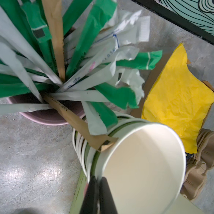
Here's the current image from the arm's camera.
| depth at the point at (51,140) | 28.2 cm |
| distance from camera to the point at (57,152) | 29.2 cm |
| depth at the point at (49,197) | 29.7 cm |
| the point at (143,64) z-depth | 10.1 cm |
| line length the point at (143,64) to the point at (51,140) | 26.3 cm |
| nearer of the point at (68,177) and the point at (135,32) | the point at (135,32) |
| 3D dist the point at (49,197) to the point at (135,32) | 36.9 cm |
| the point at (73,162) depth value | 31.1 cm |
